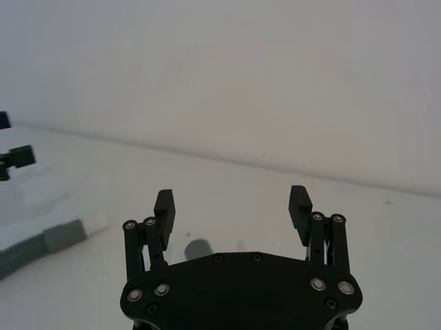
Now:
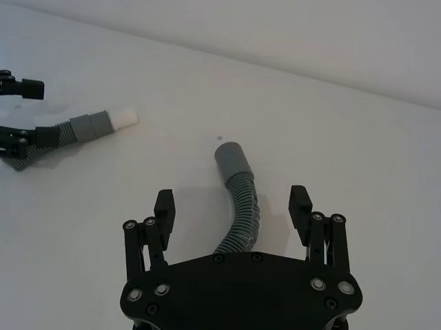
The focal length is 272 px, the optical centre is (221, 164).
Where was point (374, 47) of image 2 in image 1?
[311, 144]
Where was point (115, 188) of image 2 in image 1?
[86, 297]
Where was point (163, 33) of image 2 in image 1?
[133, 138]
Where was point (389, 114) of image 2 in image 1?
[333, 198]
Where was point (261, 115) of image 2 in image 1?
[224, 210]
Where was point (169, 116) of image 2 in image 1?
[140, 217]
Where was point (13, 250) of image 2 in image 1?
out of view
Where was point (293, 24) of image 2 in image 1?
[244, 129]
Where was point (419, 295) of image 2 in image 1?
out of view
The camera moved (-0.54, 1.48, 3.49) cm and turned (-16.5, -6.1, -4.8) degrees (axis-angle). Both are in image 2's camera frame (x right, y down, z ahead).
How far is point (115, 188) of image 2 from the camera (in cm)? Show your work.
Same point in image 1: (86, 297)
Lens distortion: small
Corrected for the turn = (86, 297) rotated by (16.5, 6.1, 4.8) degrees = (124, 197)
Parallax in x = 124 - 115 = 9 px, too small to triangulate
Depth by eye ≈ 24.5 cm
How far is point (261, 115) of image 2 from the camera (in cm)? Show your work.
Same point in image 1: (224, 210)
Lens distortion: small
Corrected for the turn = (224, 210) rotated by (16.5, 6.1, 4.8) degrees = (253, 132)
Parallax in y = 132 - 115 = 17 px
Pixels from centre = 132 - 164 = -32 px
Depth = (focal length × move down - pixels from centre × move ahead) / parallax = (272 × 1.48 - (-32) × 3.49) / 17 = (402.56 - (-111.68)) / 17 = 514.24 / 17 = 30.2 cm
